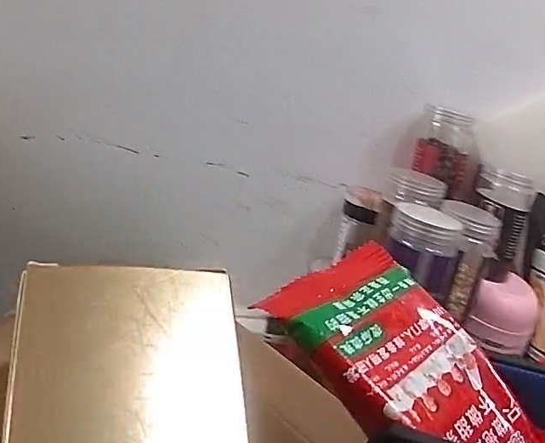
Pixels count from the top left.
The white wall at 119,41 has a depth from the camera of 22.1 inches.
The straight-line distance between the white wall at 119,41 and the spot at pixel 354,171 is 11.8 inches.
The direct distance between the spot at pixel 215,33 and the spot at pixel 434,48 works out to 9.5 inches.
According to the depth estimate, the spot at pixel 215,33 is 21.8 inches from the camera.
